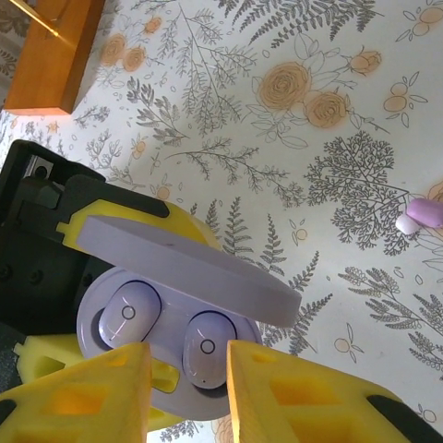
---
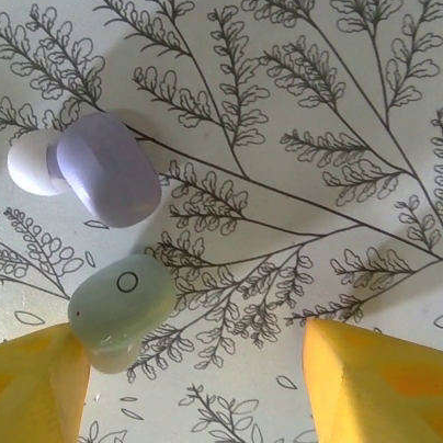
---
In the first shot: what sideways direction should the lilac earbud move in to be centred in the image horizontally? Left
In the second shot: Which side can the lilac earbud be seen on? Left
